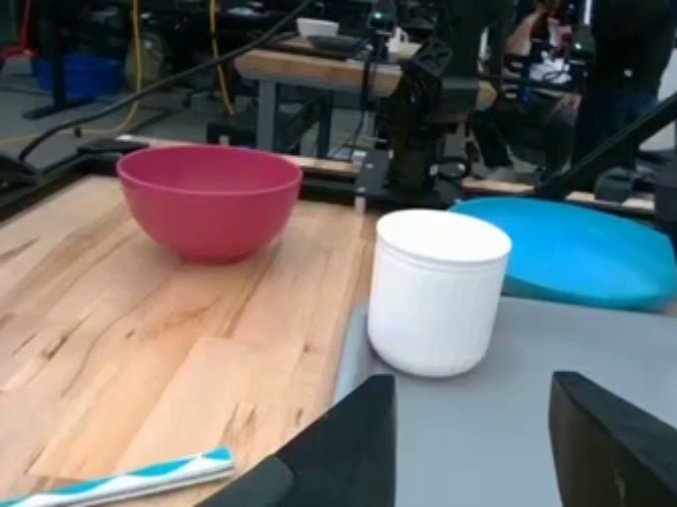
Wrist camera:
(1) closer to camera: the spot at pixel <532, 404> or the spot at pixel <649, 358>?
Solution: spot at pixel <532, 404>
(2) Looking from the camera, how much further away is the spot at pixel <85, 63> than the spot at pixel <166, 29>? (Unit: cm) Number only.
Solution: 65.7
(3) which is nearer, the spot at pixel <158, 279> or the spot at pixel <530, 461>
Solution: spot at pixel <530, 461>
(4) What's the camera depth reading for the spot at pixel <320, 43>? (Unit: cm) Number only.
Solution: 221.0
